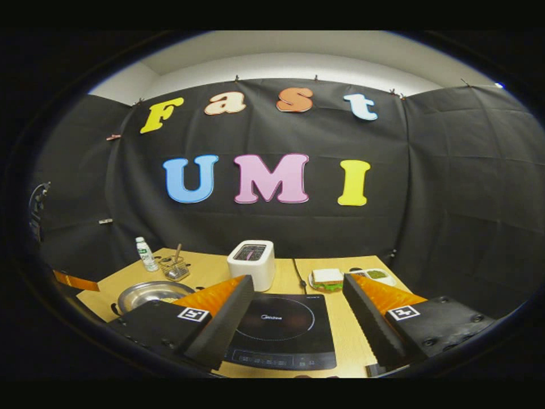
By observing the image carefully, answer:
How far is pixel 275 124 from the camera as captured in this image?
81.9cm

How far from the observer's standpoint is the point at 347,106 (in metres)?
0.767

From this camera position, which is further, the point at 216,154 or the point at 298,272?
the point at 216,154

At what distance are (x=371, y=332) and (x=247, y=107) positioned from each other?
107.9 centimetres

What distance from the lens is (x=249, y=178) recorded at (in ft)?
2.830

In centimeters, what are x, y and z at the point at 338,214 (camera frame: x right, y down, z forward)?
(33.8, 5.5, 84.1)

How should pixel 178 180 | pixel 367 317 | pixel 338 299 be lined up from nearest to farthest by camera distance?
pixel 367 317 → pixel 338 299 → pixel 178 180

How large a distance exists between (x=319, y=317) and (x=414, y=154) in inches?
41.78

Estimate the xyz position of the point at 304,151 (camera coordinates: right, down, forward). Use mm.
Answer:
(153, -307, 820)

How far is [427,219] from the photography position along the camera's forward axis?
629mm

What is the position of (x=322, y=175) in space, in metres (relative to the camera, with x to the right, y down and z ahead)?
(0.243, -0.169, 0.824)

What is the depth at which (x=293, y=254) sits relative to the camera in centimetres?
87.9

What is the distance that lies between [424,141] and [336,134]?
0.557m

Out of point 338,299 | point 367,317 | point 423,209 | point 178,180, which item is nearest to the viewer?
point 367,317

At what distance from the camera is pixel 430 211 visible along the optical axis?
61.5cm

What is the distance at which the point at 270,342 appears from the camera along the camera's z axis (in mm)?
242

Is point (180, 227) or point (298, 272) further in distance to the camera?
point (180, 227)

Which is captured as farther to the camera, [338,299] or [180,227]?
[180,227]

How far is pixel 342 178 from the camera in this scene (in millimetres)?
817

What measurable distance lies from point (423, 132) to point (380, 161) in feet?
1.331

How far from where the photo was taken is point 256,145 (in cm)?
85.0

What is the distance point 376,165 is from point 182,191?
1.132 m

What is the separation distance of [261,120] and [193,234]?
0.836m
